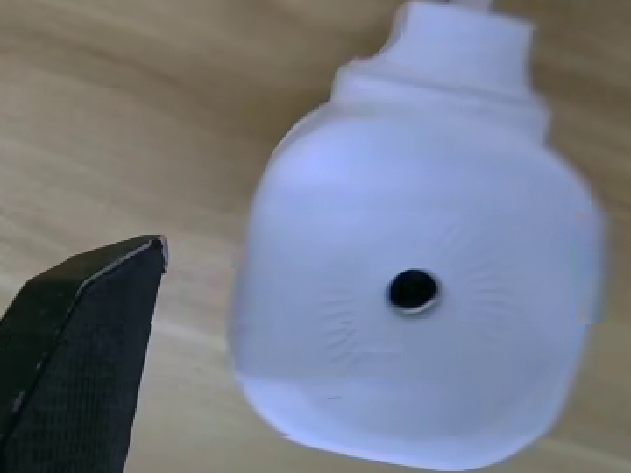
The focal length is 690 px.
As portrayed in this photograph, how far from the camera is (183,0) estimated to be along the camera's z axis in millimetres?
132

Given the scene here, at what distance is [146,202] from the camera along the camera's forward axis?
145mm

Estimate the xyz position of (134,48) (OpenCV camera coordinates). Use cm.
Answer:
(-3.6, -3.7, 13.6)

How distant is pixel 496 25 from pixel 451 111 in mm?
16

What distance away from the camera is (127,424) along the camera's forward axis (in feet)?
0.29

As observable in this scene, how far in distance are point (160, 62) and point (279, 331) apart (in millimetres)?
65

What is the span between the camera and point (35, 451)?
65 millimetres

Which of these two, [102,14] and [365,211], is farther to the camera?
[102,14]

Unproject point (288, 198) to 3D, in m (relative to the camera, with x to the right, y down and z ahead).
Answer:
(-0.004, -0.005, 0.098)

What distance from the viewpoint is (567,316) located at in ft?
0.32

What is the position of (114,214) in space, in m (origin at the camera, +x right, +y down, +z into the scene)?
(-0.042, -0.005, 0.146)

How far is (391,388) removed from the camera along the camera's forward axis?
0.330 feet

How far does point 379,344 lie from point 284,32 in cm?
6.6

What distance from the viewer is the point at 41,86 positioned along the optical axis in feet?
0.46

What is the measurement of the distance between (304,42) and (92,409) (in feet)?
0.27

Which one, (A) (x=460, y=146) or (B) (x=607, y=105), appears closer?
(A) (x=460, y=146)

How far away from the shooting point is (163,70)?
5.38 inches

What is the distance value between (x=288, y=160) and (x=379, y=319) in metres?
0.03

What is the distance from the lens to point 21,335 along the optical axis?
71 millimetres

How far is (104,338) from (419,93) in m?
0.05

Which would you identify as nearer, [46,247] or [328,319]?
[328,319]
